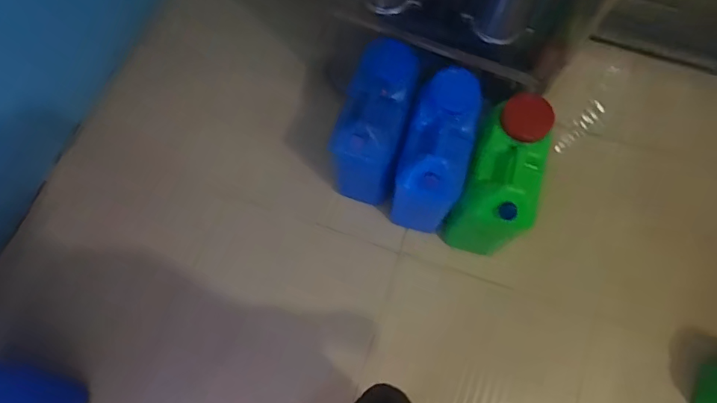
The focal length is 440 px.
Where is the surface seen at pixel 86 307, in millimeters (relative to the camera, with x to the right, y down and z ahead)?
(-785, 305, 1257)

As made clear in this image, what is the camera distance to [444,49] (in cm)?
120.7

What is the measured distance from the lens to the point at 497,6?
97.0 cm

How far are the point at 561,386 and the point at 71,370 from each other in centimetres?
144.7

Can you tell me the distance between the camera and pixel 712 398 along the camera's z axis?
1.149 metres

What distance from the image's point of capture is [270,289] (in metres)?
1.527

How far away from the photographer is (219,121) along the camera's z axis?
57.25 inches

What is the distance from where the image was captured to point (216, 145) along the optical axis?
146.2cm

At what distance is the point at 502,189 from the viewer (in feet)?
3.371

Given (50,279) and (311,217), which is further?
(311,217)

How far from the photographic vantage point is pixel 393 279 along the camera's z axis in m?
1.485

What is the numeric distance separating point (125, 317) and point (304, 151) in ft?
2.521

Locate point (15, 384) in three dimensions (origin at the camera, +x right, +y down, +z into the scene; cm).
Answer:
(-88.1, 47.1, 111.9)

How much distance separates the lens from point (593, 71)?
1.536 m

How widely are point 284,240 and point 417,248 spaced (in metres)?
0.472

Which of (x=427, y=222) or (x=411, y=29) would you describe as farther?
(x=427, y=222)

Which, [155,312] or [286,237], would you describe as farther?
[286,237]

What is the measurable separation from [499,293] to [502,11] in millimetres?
944

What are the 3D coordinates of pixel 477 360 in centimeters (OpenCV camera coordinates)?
(41.5, 55.3, 151.9)

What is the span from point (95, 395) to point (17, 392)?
0.187 metres

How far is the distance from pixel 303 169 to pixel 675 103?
125.9cm

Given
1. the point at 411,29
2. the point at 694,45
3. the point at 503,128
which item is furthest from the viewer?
the point at 694,45

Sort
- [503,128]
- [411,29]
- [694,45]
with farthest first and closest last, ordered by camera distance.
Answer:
[694,45] > [411,29] > [503,128]
